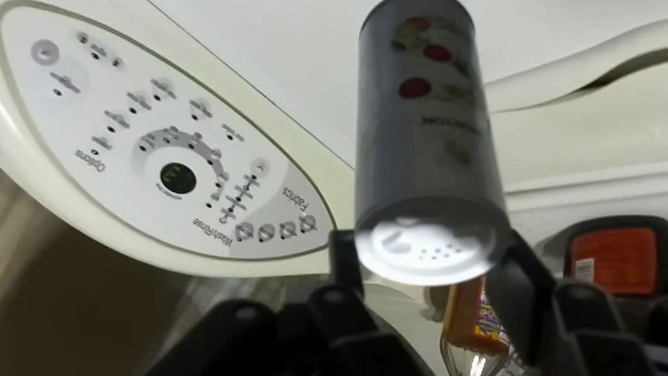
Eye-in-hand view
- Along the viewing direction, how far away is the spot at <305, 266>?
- That's 59cm.
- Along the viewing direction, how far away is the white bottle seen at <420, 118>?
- That's 17cm.
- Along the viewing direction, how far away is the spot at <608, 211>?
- That's 55cm.
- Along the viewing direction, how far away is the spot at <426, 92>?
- That's 17cm.
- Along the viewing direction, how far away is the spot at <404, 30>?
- That's 19cm.
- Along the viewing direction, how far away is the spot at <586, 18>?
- That's 36cm.
